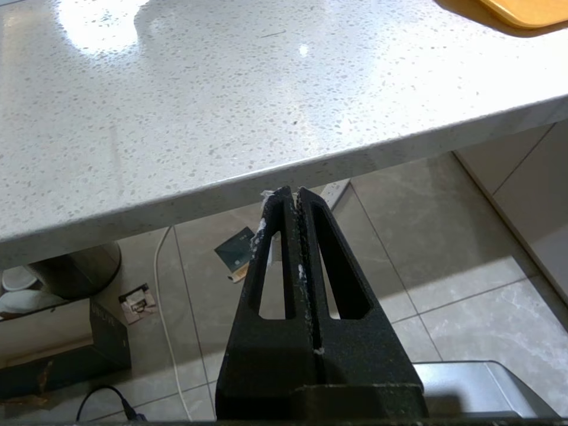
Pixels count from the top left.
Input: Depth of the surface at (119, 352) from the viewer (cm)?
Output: 91.3 cm
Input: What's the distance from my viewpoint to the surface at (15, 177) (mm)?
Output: 261 mm
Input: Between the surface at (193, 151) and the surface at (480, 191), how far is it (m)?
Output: 1.261 m
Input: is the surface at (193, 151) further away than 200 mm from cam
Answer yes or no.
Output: yes
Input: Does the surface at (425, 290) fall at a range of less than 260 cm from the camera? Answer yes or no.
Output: yes
